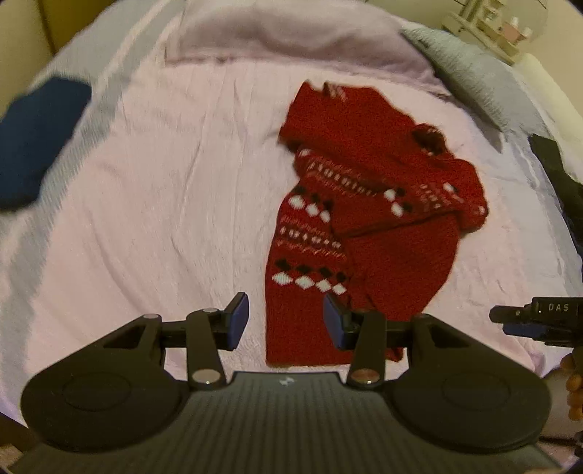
<question>From the camera's point of view, which is nearer: pixel (370, 220) or pixel (287, 29)?</question>
<answer>Pixel (370, 220)</answer>
<question>does pixel (106, 50) sit closer to the lens than pixel (429, 261) does
Answer yes or no.</question>
<answer>No</answer>
<question>Estimate depth: pixel (311, 102). Measure in metres.</question>
<answer>0.45 m</answer>
<question>Pixel (306, 98) is how far from the camera in metres?</question>
<answer>0.46 m</answer>
<question>I'd like the distance from the camera to pixel (376, 85). Measure in metres.</question>
<answer>0.56 m</answer>
